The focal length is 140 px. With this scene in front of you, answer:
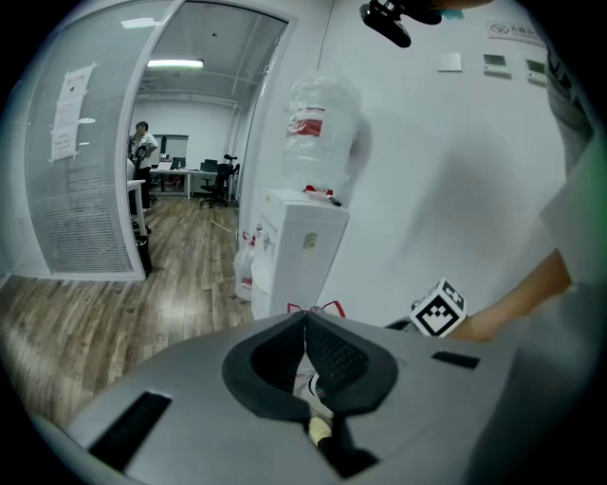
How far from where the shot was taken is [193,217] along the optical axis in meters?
2.288

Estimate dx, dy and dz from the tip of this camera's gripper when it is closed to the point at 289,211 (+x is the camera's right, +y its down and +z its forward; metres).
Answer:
(-0.046, -0.144, 0.313)

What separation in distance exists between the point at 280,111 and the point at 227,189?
326.3 cm

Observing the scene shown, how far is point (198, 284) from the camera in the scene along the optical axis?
103.7 cm

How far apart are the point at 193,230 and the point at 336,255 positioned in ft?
7.084

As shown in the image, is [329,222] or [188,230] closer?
[329,222]

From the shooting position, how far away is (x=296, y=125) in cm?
40.4

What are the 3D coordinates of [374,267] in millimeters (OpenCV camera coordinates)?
(259, 93, 481)

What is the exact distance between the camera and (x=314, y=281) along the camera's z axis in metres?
0.655

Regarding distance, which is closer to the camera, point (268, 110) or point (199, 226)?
point (268, 110)

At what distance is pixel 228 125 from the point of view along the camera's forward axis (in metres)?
3.103

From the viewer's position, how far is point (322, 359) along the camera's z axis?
3.20 inches

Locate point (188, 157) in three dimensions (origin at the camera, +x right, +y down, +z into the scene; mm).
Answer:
(-3174, -2350, 3015)

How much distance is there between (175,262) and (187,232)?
789mm

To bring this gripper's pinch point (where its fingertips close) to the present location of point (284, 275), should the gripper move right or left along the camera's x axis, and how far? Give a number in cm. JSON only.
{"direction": "left", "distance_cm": 7.8}

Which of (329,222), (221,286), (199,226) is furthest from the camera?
(199,226)

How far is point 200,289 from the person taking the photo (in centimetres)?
100.1

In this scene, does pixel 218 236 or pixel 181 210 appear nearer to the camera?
pixel 218 236

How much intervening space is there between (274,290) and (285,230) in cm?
25.8

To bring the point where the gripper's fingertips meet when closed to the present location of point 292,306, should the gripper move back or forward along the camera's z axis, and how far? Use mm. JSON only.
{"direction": "forward", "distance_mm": 390}

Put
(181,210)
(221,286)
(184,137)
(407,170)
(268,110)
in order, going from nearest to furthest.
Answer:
(407,170), (268,110), (221,286), (181,210), (184,137)

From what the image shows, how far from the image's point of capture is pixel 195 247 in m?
1.486

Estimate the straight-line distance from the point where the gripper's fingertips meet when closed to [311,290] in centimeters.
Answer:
59.7

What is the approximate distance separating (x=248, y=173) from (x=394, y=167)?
92.5 cm

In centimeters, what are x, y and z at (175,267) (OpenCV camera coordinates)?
(-122.6, 25.1, 111.4)

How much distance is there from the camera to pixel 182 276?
3.451 feet

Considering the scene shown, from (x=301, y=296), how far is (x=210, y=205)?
3.540 m
